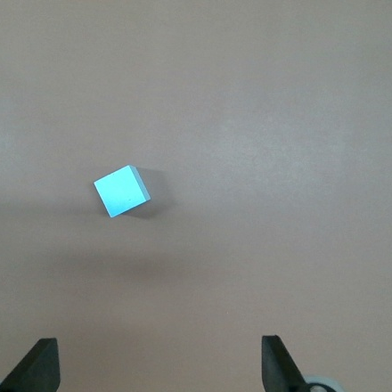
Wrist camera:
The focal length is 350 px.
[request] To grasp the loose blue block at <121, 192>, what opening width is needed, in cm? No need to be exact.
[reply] Just about 7 cm.
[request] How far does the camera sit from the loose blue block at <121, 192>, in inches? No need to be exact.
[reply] The camera is 20 in from the loose blue block at <121, 192>.
